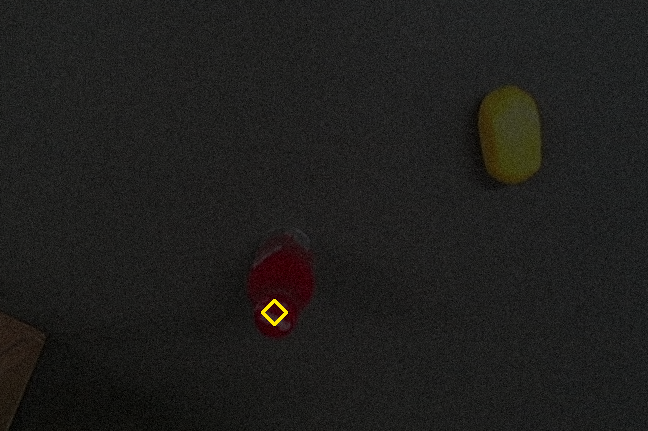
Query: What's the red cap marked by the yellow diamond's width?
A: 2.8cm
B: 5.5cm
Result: A
